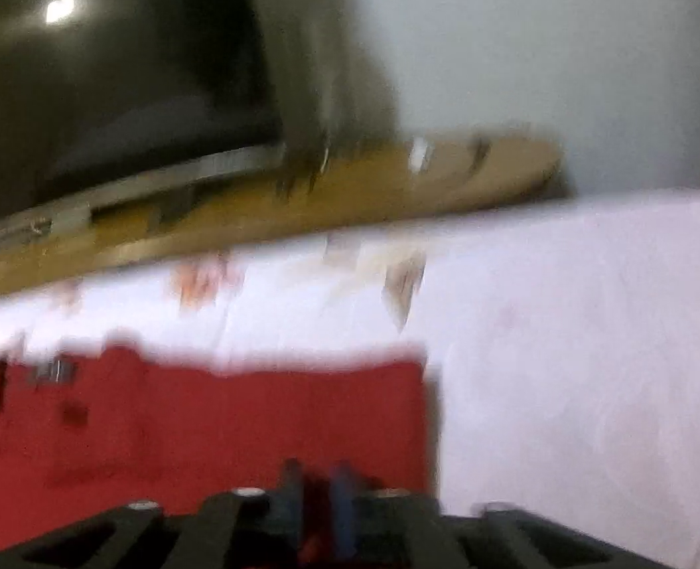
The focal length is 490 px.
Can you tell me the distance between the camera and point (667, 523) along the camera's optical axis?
14.6 cm

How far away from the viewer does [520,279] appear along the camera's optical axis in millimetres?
319

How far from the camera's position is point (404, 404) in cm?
20.9

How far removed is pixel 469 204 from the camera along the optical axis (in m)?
0.73

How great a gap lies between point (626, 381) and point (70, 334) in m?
0.38

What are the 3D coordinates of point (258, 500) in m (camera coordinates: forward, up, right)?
(0.093, -0.044, -0.019)

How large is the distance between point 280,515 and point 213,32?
80.1cm

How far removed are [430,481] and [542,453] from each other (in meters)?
0.05

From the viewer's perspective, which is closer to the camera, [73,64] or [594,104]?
[73,64]

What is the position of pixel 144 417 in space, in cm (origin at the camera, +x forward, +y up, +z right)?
(22.0, -6.3, -10.1)

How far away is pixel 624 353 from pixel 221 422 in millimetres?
212

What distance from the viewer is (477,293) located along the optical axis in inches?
12.25

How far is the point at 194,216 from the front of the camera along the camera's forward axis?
2.660 feet

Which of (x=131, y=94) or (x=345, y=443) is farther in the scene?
(x=131, y=94)

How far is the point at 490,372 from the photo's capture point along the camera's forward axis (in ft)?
0.79

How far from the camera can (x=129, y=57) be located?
0.72 metres

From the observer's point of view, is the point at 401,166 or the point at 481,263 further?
the point at 401,166
